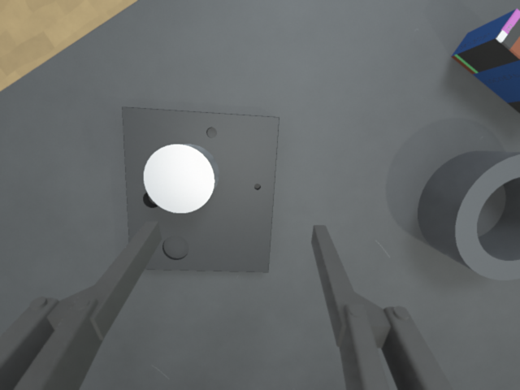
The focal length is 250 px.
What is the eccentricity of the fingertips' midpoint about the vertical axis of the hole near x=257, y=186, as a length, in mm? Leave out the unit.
18
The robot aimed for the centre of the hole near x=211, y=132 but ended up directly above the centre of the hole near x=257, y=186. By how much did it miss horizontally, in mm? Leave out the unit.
62
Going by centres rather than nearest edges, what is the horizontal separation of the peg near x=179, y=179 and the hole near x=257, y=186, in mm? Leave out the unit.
62
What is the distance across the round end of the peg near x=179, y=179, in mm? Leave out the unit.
52
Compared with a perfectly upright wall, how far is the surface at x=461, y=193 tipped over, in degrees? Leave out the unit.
1
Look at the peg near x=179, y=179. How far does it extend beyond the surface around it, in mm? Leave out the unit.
37
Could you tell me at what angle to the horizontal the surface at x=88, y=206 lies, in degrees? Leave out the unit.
0
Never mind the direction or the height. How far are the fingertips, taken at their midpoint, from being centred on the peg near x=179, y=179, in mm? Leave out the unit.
49
